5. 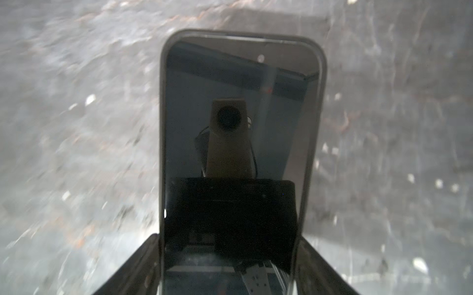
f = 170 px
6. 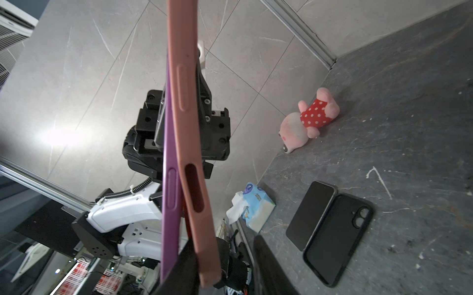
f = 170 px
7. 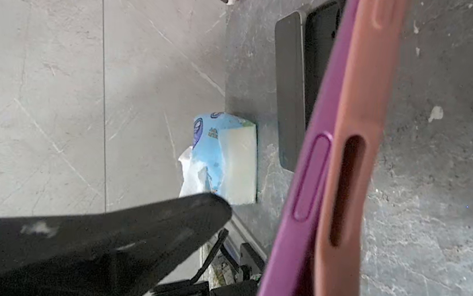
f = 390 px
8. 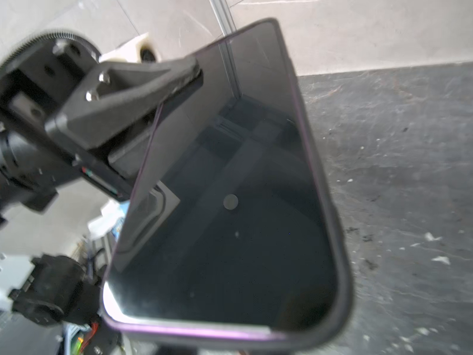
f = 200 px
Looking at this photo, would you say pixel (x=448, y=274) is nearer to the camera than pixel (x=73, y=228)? Yep
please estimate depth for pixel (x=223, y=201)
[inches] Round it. Around 3 inches
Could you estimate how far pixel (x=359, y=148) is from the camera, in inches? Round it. Around 14 inches
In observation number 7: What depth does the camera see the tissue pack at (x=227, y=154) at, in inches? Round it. Around 20 inches
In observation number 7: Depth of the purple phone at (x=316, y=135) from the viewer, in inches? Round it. Around 3 inches
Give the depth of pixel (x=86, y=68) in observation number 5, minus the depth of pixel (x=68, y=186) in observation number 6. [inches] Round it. -20 inches
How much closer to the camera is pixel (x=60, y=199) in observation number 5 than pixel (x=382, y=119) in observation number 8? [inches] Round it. 9 inches
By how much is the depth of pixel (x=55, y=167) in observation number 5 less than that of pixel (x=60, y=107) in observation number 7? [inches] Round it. 22 inches
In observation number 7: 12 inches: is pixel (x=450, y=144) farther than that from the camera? Nope
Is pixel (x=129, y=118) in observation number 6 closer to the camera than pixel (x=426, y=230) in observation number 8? Nope
